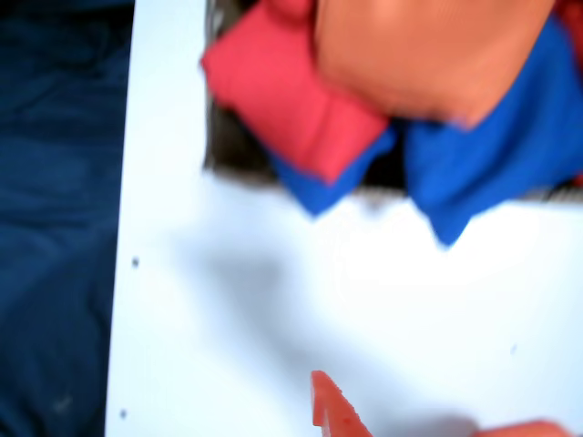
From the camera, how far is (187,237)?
0.865 feet

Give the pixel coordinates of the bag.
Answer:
[428,55]

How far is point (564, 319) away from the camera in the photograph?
221 millimetres

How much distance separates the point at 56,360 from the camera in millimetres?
372

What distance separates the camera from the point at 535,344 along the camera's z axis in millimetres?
228

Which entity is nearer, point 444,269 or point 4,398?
point 444,269

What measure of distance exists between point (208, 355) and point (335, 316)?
12.3cm

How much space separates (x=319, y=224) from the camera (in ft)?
0.788

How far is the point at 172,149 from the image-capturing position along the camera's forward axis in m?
0.248

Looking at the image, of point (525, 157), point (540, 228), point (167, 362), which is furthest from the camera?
point (167, 362)

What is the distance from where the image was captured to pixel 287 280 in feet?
0.837

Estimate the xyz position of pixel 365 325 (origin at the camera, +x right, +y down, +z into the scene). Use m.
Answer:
(0.060, 0.081, 0.250)

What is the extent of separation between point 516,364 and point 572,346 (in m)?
0.040

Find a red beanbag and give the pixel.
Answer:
(282, 90)

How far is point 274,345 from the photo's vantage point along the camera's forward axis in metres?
0.270

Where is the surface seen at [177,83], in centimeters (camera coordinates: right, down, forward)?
(-8.4, -10.4, 23.6)

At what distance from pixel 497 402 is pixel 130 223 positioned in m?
0.327

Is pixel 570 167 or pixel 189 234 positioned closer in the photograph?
pixel 570 167

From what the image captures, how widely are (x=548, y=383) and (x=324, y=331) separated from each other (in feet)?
0.555
